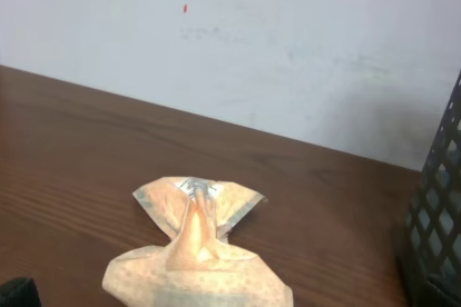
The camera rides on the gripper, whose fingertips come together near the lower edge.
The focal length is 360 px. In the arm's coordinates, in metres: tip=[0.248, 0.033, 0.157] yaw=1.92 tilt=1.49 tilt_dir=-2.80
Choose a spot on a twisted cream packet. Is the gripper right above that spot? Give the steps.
Twisted cream packet: pixel (197, 284)
Where the gripper would land: below the picture
Error right in the picture ≈ 0.012 m
Error up in the picture ≈ 0.119 m
Picture right, in the arm's axes = (cos(yaw), sin(yaw)) = (cos(1.92), sin(1.92)) = (-0.342, 0.940)
Picture up, in the arm's axes = (-sin(yaw), cos(yaw)) = (-0.940, -0.342)
Move = error right · picture right + error up · picture up = 0.012 · (-0.342, 0.940) + 0.119 · (-0.940, -0.342) = (-0.116, -0.029) m
Target = tip + move = (0.248, 0.033) + (-0.116, -0.029) = (0.132, 0.004) m
Length of the move = √((-0.116)² + (-0.029)²) = 0.120 m
Lined up (within 0.02 m)? 0.120 ≥ 0.02, so no
